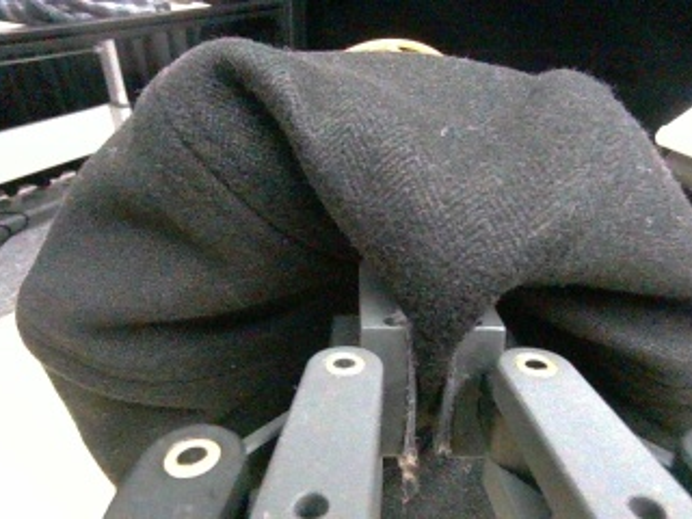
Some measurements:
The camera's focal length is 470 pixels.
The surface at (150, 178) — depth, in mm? 91 mm.
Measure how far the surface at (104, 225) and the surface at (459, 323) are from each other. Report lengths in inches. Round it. 3 in.
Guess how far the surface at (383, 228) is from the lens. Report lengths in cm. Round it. 8 cm.
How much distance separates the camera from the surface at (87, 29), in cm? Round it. 105 cm.
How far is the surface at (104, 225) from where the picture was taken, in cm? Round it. 10 cm.
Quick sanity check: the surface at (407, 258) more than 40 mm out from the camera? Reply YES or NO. YES.
